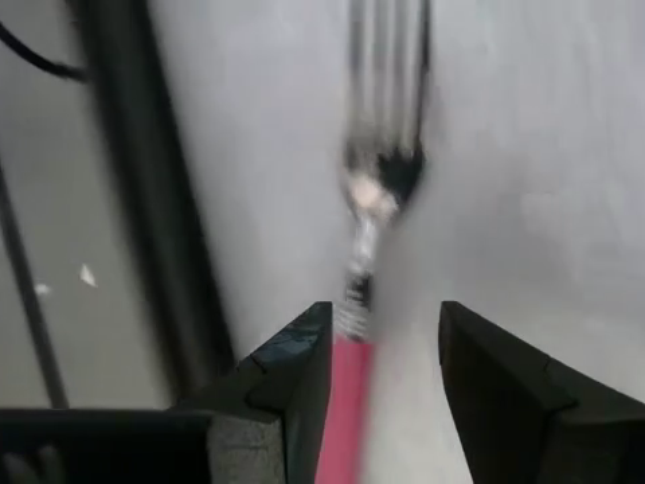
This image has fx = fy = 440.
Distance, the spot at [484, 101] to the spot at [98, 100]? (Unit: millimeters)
~113 mm.
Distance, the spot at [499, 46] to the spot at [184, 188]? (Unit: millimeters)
~99 mm.
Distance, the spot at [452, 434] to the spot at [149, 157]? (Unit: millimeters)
~124 mm.
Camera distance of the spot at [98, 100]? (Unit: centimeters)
~13.6 cm.
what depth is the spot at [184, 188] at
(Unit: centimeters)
~14.0 cm.
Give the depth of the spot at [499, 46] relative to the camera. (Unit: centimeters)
~10.7 cm.
